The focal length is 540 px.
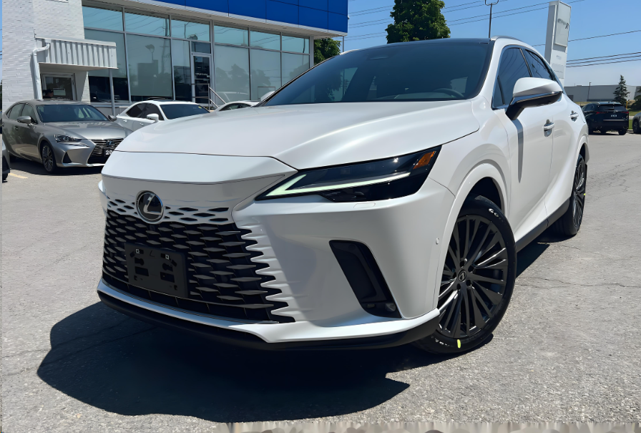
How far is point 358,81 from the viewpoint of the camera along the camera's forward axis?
11.9 feet

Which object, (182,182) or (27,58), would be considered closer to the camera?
(182,182)

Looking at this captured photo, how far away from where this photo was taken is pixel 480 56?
3.32 metres

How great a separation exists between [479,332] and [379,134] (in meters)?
1.20

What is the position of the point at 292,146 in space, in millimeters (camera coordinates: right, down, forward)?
(-107, -273, 2104)

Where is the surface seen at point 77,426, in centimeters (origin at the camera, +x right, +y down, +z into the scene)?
(-97, 84, 215)

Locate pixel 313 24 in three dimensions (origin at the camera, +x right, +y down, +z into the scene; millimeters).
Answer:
(-312, -8799, 24766)

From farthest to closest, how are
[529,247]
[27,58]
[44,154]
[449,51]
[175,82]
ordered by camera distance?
[175,82], [27,58], [44,154], [529,247], [449,51]

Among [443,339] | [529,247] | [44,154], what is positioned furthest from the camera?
[44,154]

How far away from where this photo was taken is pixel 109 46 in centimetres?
1755

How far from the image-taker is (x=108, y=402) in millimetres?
2330

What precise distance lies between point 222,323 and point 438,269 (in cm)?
93

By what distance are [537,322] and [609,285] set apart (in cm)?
99

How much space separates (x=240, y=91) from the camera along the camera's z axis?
23812 mm

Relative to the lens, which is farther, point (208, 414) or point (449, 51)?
point (449, 51)

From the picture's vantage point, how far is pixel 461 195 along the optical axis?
2.39 metres

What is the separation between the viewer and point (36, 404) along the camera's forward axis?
2.33 meters

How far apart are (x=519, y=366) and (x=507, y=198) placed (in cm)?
93

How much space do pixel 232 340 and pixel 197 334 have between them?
18 cm

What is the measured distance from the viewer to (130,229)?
7.73 feet

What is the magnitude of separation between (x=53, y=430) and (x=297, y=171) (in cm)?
141

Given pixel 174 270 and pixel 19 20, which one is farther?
pixel 19 20

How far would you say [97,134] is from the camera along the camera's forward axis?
33.7 feet
